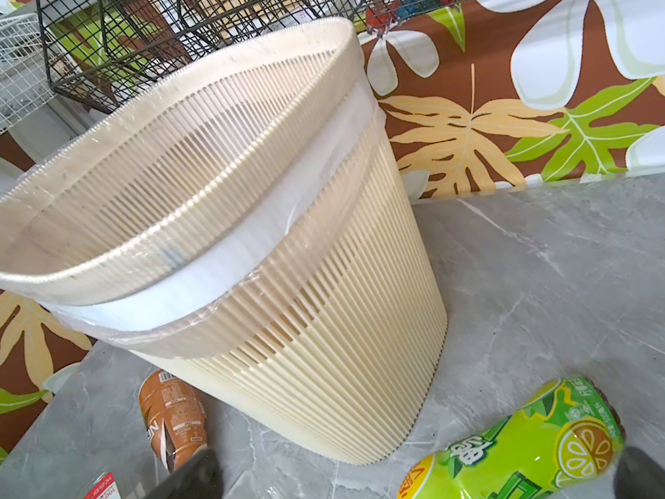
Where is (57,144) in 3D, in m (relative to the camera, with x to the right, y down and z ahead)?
(-0.457, -0.168, 0.785)

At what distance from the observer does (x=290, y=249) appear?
0.716 ft

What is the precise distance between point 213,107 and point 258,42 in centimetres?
8.8

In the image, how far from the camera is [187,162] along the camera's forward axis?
42.5 cm

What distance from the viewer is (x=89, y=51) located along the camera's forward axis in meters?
0.678

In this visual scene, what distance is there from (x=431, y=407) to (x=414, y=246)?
15.7 centimetres

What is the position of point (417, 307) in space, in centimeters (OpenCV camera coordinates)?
(8.2, 5.0, 35.7)

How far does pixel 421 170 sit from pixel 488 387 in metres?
0.336

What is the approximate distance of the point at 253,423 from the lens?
19.00 inches

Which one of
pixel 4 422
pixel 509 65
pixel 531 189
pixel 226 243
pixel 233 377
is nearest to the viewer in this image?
pixel 226 243

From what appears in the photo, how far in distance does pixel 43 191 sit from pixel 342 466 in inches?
13.14

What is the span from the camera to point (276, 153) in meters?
0.199

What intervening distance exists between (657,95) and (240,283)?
1.612ft

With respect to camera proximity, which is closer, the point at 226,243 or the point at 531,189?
the point at 226,243

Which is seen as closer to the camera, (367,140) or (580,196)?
(367,140)

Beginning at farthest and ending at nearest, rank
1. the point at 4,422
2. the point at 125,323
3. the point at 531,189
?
the point at 4,422 → the point at 531,189 → the point at 125,323

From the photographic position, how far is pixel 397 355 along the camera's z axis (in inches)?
13.09

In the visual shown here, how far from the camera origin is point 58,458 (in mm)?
613

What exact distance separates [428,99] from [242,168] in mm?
397

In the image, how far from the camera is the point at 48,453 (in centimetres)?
62.8

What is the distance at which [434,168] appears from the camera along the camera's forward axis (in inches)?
22.96

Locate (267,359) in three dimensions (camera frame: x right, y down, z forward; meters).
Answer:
(-0.036, 0.062, 0.248)

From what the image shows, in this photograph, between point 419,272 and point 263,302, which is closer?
point 263,302
